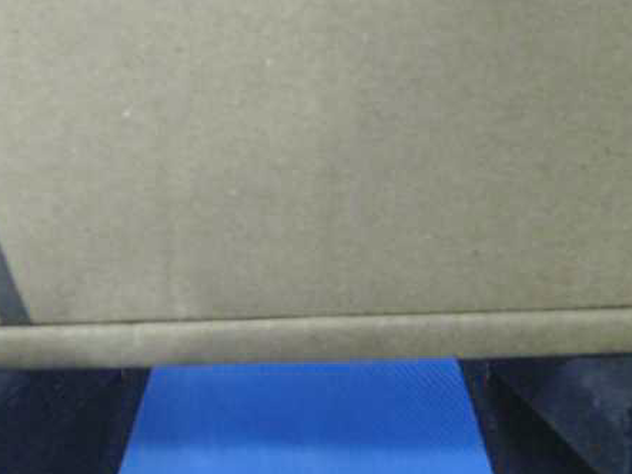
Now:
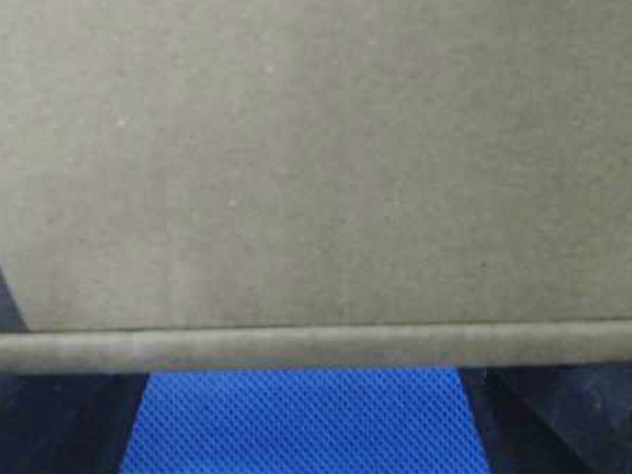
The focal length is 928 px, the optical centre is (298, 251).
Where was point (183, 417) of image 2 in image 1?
[194, 399]
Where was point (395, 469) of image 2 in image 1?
[368, 441]
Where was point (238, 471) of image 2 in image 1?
[240, 445]
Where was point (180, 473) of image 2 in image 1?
[192, 447]
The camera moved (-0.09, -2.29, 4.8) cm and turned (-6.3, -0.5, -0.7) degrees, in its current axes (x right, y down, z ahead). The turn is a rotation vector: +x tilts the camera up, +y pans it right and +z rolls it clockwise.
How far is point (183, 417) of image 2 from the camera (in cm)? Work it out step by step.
In image 1: (194, 399)
Lens distortion: small
With the camera's turn undone = (194, 399) rotated by (6.3, 0.5, 0.7) degrees = (202, 294)
Shift in y = 294 - 417 = -123 px
Pixels from centre = 294 - 251 = 43 px
Depth = (focal length * move down - pixels from centre * move ahead) / shift = (928 * (-2.29) - 43 * 4.8) / (-123) = (-2125.12 - 206.4) / (-123) = -2331.52 / (-123) = 19.0 cm
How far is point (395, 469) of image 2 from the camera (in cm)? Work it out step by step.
In image 1: (368, 441)
Lens distortion: small
With the camera's turn undone = (368, 441) rotated by (6.3, 0.5, 0.7) degrees = (373, 338)
Shift in y = 338 - 469 = -131 px
Pixels from centre = 338 - 251 = 87 px
Depth = (focal length * move down - pixels from centre * move ahead) / shift = (928 * (-2.29) - 87 * 4.8) / (-131) = (-2125.12 - 417.6) / (-131) = -2542.72 / (-131) = 19.4 cm
